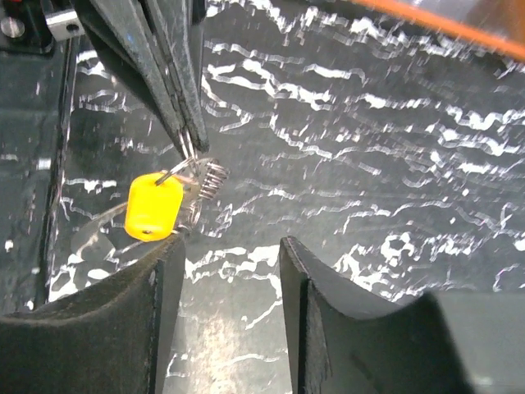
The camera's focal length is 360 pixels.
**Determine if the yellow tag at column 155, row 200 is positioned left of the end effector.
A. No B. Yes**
B

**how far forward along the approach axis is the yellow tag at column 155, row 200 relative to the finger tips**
0.014 m.

